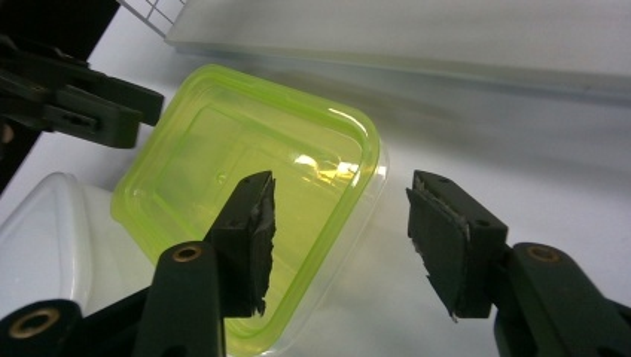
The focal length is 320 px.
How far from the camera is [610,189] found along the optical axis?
0.417ft

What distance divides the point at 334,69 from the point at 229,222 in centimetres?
17.0

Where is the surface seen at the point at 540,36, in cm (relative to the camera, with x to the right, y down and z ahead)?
(10.2, -6.4, 14.5)

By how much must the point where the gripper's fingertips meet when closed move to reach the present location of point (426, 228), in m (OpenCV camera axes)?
(0.023, 0.008, -0.019)

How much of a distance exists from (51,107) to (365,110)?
169mm

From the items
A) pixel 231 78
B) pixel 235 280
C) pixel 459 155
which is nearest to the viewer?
pixel 235 280

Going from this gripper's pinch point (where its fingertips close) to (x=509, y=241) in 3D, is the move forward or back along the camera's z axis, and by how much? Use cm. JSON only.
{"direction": "forward", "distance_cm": 2.5}

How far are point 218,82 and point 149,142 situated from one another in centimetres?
5.9

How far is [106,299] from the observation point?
0.18m

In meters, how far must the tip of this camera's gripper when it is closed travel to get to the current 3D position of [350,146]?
0.08

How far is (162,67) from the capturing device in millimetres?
332

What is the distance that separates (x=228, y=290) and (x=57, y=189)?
0.20 meters

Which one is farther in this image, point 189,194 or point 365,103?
point 189,194

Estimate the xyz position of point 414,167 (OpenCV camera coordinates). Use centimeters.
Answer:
(5.2, -0.6, 16.9)

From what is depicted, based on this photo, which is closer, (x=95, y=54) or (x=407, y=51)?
(x=407, y=51)

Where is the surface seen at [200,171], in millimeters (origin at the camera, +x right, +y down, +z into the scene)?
(-83, -5, 235)

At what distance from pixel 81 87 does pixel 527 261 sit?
0.25 metres

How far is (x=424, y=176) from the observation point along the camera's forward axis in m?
0.10

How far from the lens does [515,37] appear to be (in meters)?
0.15

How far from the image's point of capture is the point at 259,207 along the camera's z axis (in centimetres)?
8.5

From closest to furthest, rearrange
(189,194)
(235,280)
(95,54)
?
(235,280) < (189,194) < (95,54)

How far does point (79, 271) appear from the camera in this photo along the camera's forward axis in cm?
17.0

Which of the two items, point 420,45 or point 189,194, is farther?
point 189,194

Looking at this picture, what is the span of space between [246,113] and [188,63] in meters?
0.13

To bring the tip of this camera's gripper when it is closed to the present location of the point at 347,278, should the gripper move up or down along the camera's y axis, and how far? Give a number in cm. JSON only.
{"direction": "down", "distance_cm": 4.5}

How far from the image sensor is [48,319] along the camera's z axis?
53 mm

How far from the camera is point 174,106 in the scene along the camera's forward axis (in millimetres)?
206
